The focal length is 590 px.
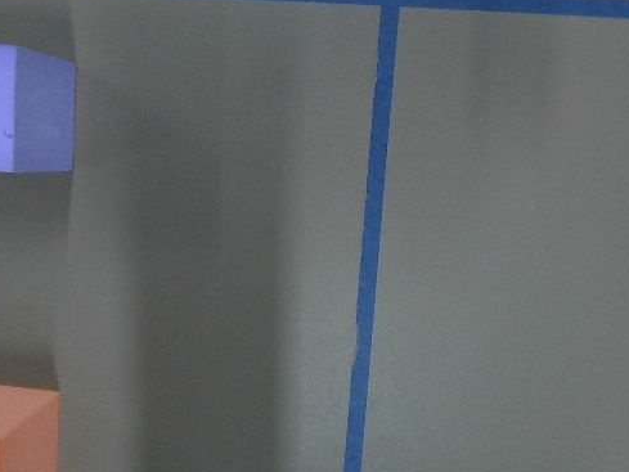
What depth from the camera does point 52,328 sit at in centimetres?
35.4

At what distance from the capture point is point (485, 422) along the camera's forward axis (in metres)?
0.34

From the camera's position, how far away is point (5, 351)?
14.12 inches

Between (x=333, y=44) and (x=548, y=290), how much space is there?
180 millimetres

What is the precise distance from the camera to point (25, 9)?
1.082ft

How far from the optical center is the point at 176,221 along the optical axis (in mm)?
340

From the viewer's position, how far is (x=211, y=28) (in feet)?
1.06

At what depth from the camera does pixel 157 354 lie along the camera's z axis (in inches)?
13.85

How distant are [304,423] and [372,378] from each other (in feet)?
0.16

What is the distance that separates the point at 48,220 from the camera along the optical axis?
34.5 centimetres

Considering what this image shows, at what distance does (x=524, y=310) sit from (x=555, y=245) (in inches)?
1.58

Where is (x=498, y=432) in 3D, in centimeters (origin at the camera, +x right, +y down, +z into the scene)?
(10.5, 11.2, 34.4)

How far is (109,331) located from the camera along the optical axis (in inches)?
13.86

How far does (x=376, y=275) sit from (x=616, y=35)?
181mm

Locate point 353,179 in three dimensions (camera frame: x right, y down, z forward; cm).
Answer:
(2.1, -3.2, 32.9)

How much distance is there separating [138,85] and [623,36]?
26.4cm

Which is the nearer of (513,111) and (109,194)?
(513,111)

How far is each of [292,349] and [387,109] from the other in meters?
0.15

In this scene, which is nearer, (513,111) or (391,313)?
(513,111)

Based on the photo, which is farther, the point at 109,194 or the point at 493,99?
the point at 109,194

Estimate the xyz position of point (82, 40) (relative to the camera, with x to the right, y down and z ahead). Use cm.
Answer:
(-13.0, -11.0, 33.0)
